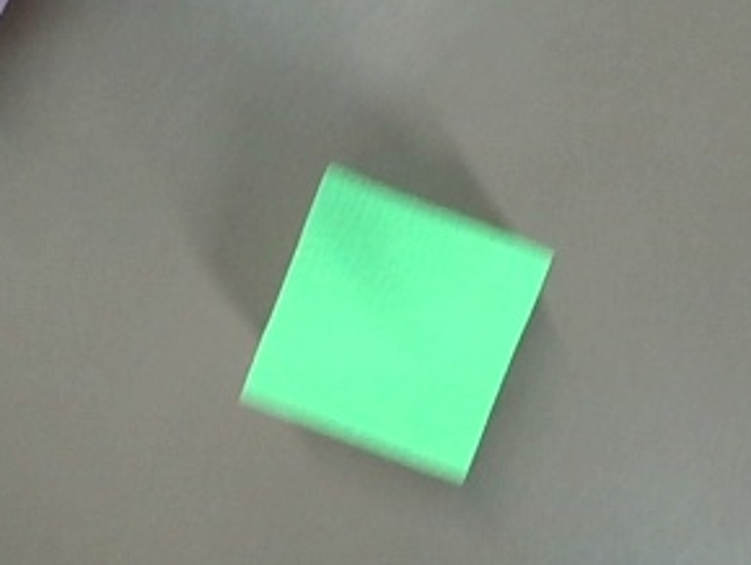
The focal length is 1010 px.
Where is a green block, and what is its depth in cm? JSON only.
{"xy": [405, 299], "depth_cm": 24.8}
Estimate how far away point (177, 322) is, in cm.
31.1
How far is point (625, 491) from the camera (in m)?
0.316
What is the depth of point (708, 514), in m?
0.316
